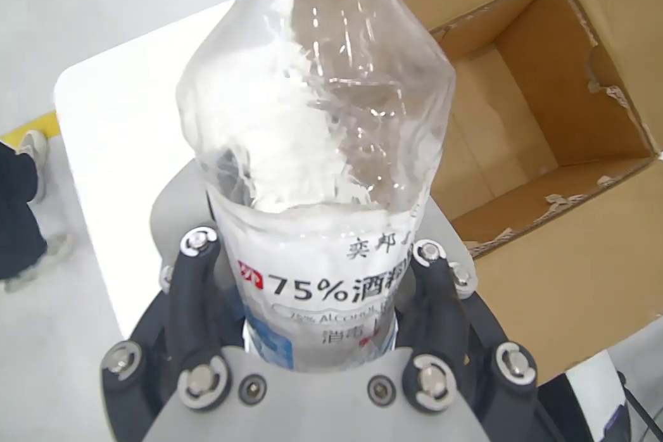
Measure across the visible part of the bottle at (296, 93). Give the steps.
Physical size ≈ 6.9 cm
Edge pixels: (184, 71), (446, 124)
Size in the image = sqrt((446 - 184)^2 + (124 - 71)^2) = 267 px
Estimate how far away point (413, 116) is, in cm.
7.2
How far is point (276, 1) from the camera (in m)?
0.067
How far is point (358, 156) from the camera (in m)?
0.070
